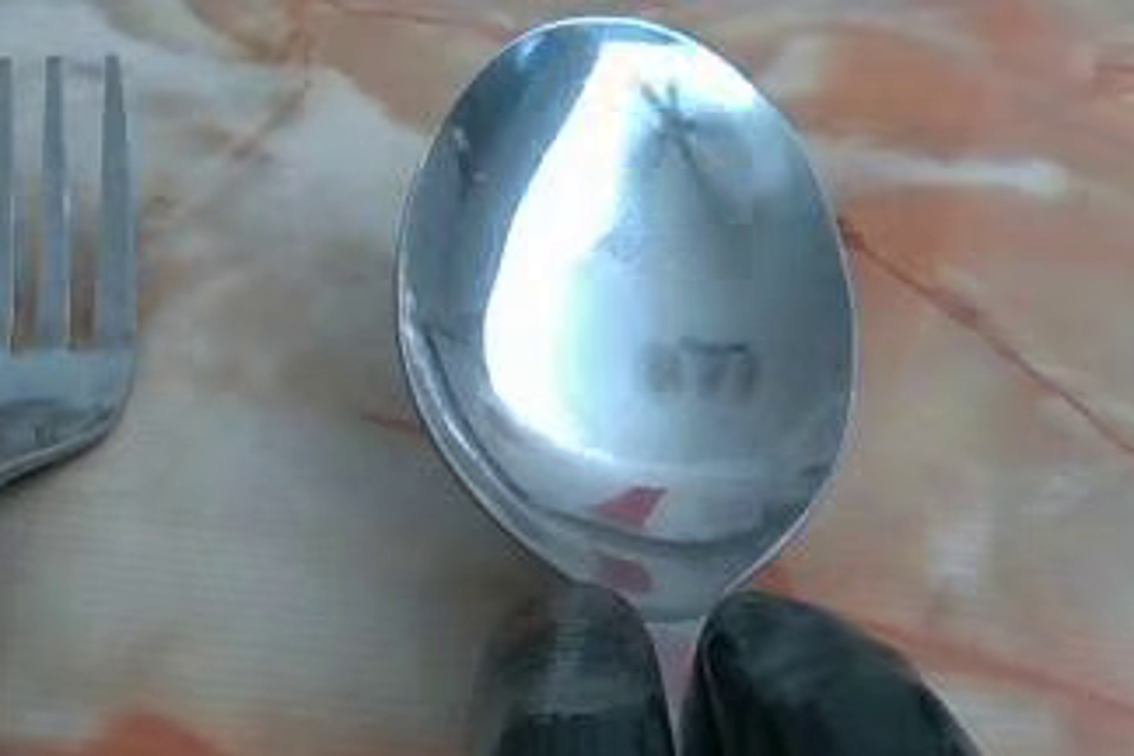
Prompt: need width of the spoon
(A) 22 mm
(B) 48 mm
Response: B

Prompt: From where this photo was taken, how far away is the spoon?
(A) 74 mm
(B) 400 mm
(C) 129 mm
(D) 227 mm
Response: C

Prompt: how far between the spoon and the fork
(A) 64 mm
(B) 114 mm
(C) 35 mm
Response: A

Prompt: Find the distance between the fork and the camera.
(A) 98 mm
(B) 143 mm
Response: B

